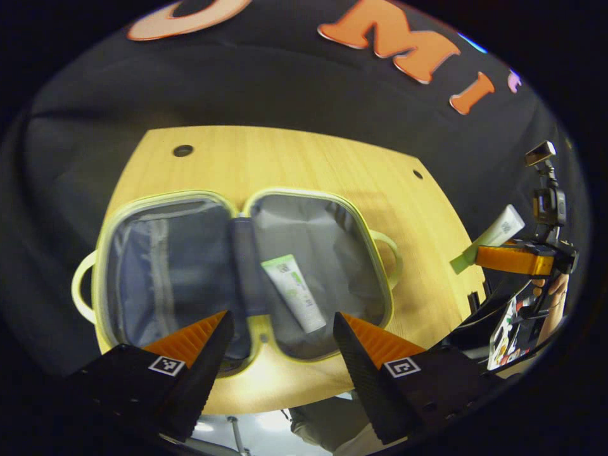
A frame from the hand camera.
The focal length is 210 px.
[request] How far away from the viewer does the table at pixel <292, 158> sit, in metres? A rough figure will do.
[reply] 0.53
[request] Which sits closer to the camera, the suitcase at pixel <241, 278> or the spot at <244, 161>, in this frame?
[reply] suitcase at pixel <241, 278>
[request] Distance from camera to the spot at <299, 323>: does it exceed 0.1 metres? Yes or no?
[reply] Yes
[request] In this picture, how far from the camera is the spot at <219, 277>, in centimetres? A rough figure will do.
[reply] 28
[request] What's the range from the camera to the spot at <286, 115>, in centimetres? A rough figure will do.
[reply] 52
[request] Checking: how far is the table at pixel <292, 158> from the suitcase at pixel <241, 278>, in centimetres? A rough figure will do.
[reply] 41
